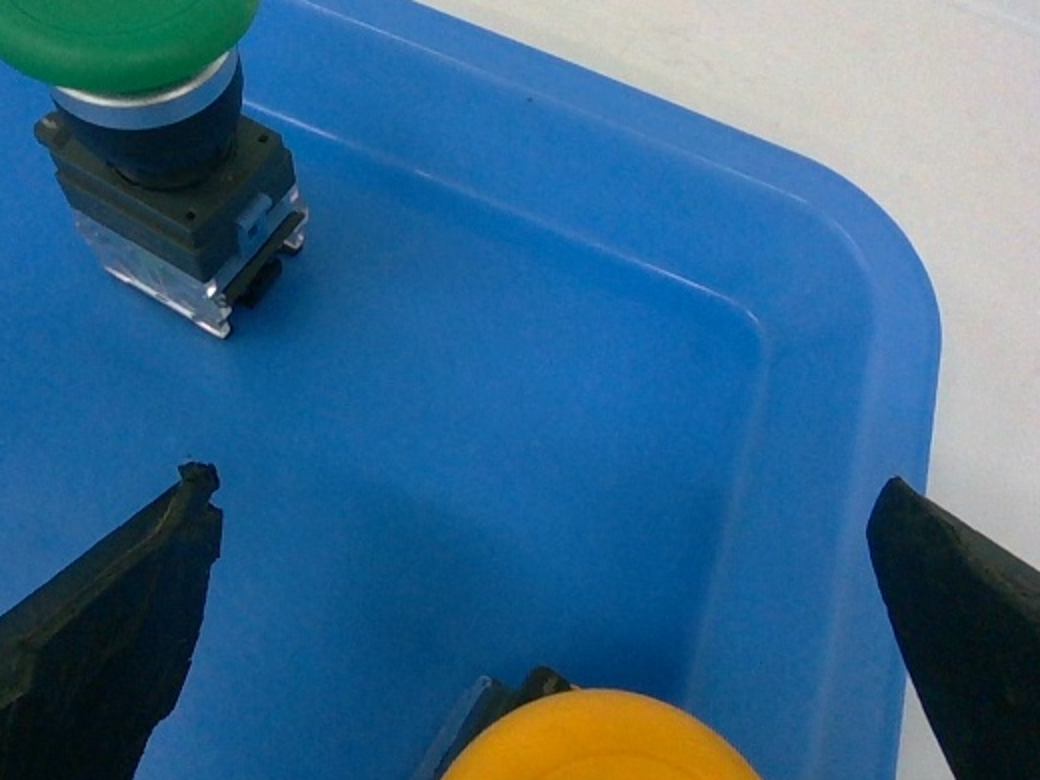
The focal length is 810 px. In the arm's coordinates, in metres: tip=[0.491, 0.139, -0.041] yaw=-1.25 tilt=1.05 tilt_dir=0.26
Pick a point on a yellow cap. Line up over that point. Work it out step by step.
Yellow cap: at (609, 749)
Where the gripper would land: (481, 601)
Gap right in the picture ≈ 0.004 m
Gap up in the picture ≈ -0.028 m
Picture right, in the arm's axes = (cos(yaw), sin(yaw)) = (cos(-1.25), sin(-1.25)) = (0.315, -0.949)
Picture up, in the arm's axes = (-sin(yaw), cos(yaw)) = (0.949, 0.315)
Move = gap right × picture right + gap up × picture up = 0.004 × (0.315, -0.949) + (-0.028) × (0.949, 0.315) = (-0.025, -0.013) m
New position = tip + move = (0.491, 0.139) + (-0.025, -0.013) = (0.466, 0.126) m
Length of the move = √((-0.025)² + (-0.013)²) = 0.028 m
Lined up to begin with (within 0.02 m)? 0.028 ≥ 0.02, so no
